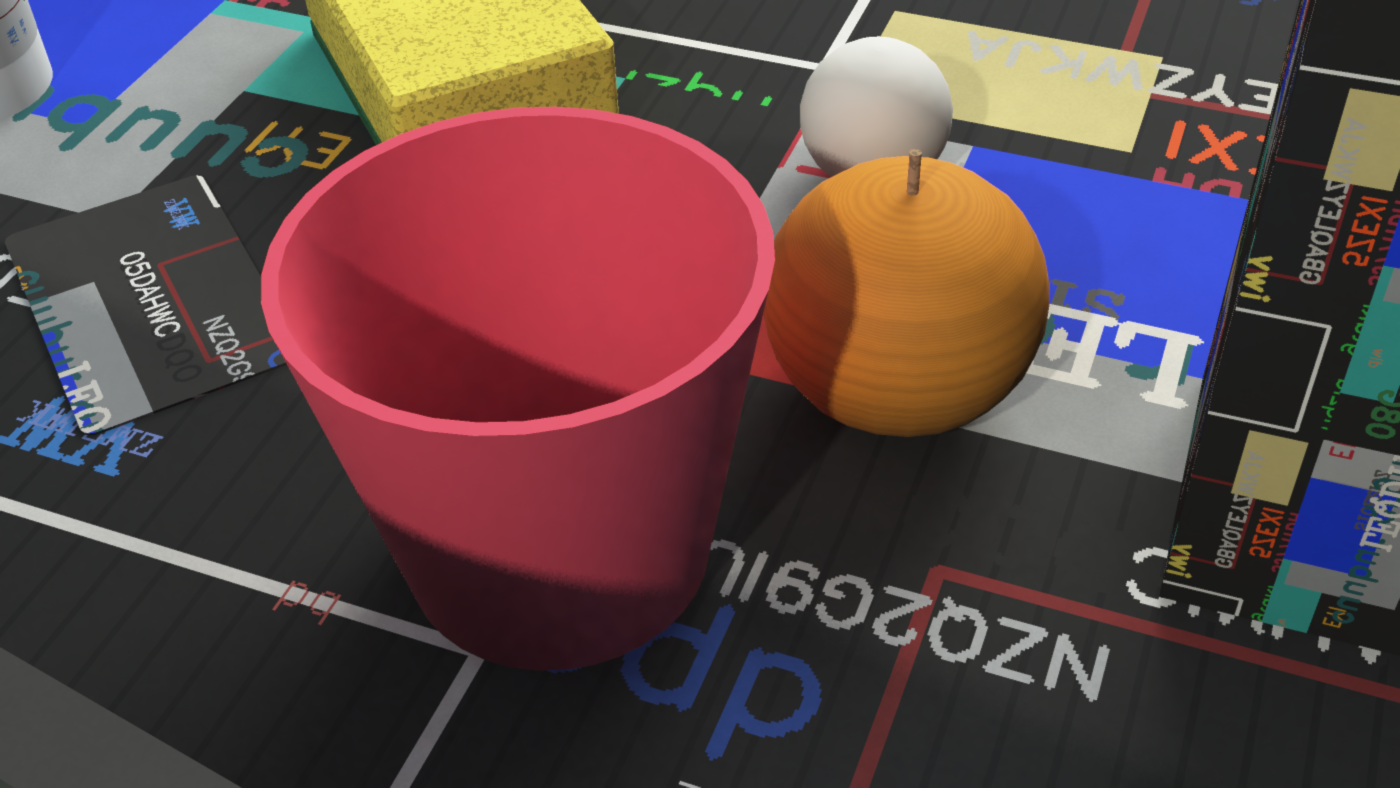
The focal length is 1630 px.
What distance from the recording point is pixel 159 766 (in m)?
0.173

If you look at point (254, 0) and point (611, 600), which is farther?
point (254, 0)

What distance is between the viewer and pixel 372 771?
1.022 feet

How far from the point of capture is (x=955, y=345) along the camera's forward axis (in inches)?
13.11

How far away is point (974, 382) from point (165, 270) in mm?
213

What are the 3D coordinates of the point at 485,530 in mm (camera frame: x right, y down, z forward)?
(-37, 24, 285)

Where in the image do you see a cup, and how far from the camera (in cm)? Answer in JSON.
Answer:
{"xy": [526, 326], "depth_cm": 35.1}

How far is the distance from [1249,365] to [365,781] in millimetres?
180

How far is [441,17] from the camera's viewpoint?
444 mm

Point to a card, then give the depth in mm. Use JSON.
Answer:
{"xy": [145, 303], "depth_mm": 411}

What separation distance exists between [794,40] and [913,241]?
175mm

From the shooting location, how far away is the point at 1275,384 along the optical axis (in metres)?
0.288

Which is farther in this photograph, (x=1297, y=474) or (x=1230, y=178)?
(x=1230, y=178)

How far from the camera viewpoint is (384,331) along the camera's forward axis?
0.330 m

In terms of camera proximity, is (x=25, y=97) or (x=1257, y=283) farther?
(x=25, y=97)

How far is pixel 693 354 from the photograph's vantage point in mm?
336

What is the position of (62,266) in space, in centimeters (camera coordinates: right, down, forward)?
(-16.5, -3.3, 42.2)

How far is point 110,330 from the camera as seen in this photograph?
1.325 ft

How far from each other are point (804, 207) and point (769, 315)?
0.080ft
